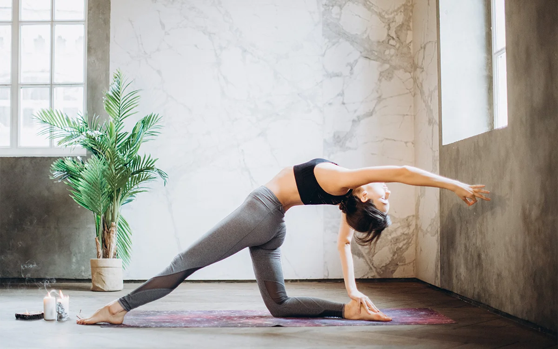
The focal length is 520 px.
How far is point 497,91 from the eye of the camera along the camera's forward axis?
3.39m

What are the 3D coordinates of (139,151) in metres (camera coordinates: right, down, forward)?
(-1.16, -0.19, 4.30)

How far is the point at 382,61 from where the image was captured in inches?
171

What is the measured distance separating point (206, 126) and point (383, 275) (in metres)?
1.92

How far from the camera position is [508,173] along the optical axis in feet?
8.43

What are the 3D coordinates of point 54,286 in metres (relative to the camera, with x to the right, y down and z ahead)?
(-1.71, 0.85, 3.92)

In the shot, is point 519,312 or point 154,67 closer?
point 519,312

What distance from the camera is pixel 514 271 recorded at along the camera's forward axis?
2514 millimetres

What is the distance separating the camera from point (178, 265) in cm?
227

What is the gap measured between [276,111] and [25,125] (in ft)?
7.23

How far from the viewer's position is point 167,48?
436 centimetres

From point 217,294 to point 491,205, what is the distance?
72.6 inches

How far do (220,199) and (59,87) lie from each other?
1.74 m

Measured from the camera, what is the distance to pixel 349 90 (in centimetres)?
433

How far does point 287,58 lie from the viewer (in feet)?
14.3

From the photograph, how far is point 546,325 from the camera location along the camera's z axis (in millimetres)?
2209

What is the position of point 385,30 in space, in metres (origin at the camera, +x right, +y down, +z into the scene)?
(0.90, -1.22, 4.36)

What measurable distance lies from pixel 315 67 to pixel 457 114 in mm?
1317

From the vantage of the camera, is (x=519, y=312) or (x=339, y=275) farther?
(x=339, y=275)

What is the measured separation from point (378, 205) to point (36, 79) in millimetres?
3511

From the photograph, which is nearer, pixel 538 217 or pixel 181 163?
pixel 538 217
